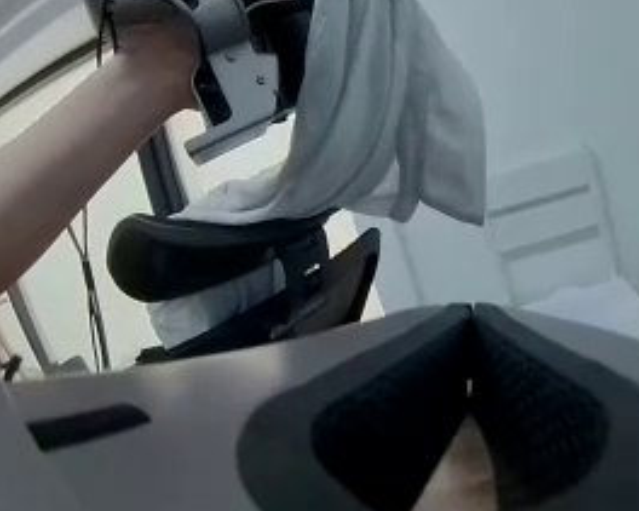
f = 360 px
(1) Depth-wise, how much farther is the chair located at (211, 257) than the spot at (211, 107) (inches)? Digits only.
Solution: 10.1
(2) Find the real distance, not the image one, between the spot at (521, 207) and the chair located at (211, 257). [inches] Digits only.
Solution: 31.7
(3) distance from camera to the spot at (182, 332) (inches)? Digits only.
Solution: 19.6
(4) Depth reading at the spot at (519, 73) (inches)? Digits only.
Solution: 30.3
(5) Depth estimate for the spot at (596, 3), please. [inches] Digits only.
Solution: 24.0
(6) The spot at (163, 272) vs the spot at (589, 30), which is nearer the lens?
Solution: spot at (163, 272)
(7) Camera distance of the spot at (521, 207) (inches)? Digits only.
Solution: 35.5
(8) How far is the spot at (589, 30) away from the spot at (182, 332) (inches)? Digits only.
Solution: 43.2
